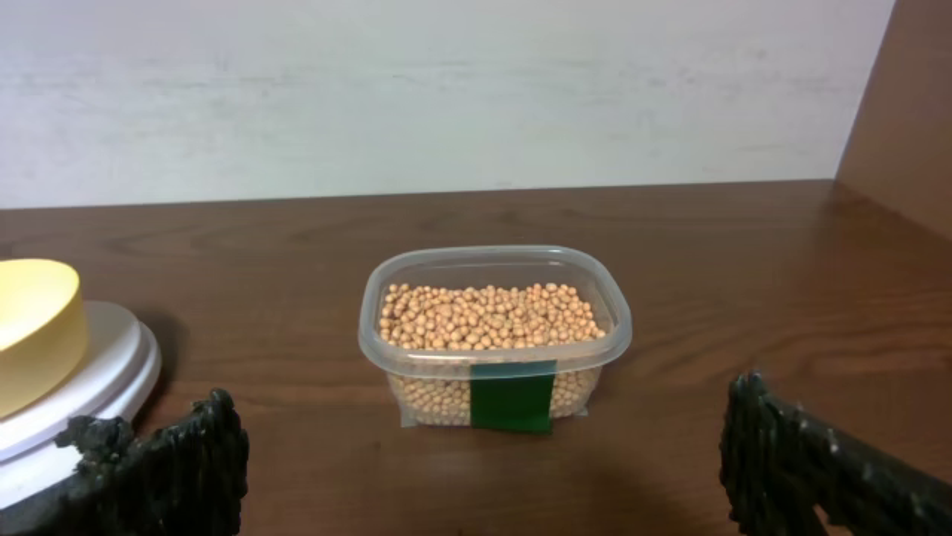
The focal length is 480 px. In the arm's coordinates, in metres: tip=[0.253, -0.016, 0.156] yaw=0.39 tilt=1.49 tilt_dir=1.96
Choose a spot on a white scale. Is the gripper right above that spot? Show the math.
White scale: pixel (107, 387)
Going straight down, the gripper lands: below the image
Error right in the image ~ -0.218 m
Error up in the image ~ 0.146 m
Image right, in the arm's axes = (cos(yaw), sin(yaw)) = (cos(0.39), sin(0.39)) = (0.925, 0.380)
Image up, in the arm's axes = (-sin(yaw), cos(yaw)) = (-0.380, 0.925)
Move = error right * image right + error up * image up = -0.218 * (0.925, 0.380) + 0.146 * (-0.380, 0.925) = (-0.257, 0.052) m
Target = tip + move = (0.253, -0.016) + (-0.257, 0.052) = (-0.004, 0.036) m
Length of the move = sqrt((-0.257)**2 + 0.052**2) = 0.262 m
Lined up (within 0.02 m)? 0.262 >= 0.02, so no
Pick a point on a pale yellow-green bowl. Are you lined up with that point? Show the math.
Pale yellow-green bowl: pixel (45, 335)
Going straight down, the gripper lands: below the image
Error right in the image ~ -0.232 m
Error up in the image ~ 0.140 m
Image right, in the arm's axes = (cos(yaw), sin(yaw)) = (cos(0.39), sin(0.39)) = (0.925, 0.380)
Image up, in the arm's axes = (-sin(yaw), cos(yaw)) = (-0.380, 0.925)
Move = error right * image right + error up * image up = -0.232 * (0.925, 0.380) + 0.140 * (-0.380, 0.925) = (-0.268, 0.041) m
Target = tip + move = (0.253, -0.016) + (-0.268, 0.041) = (-0.015, 0.025) m
Length of the move = sqrt((-0.268)**2 + 0.041**2) = 0.271 m
Lined up (within 0.02 m)? 0.271 >= 0.02, so no
